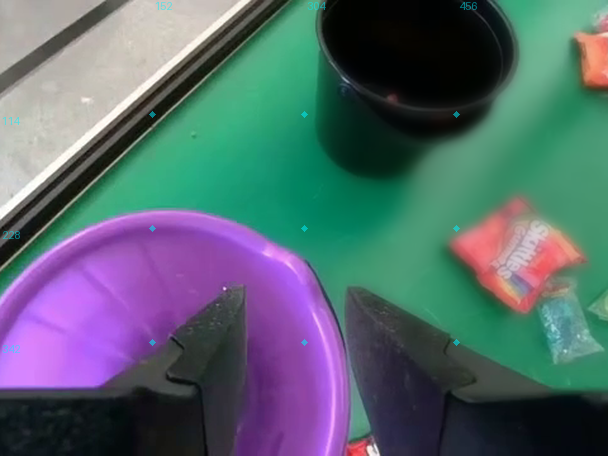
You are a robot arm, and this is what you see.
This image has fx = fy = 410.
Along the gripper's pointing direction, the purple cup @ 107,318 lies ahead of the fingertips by 12.4 centimetres.
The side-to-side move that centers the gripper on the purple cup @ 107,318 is 10.6 centimetres to the left.
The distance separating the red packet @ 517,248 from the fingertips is 30.5 centimetres.
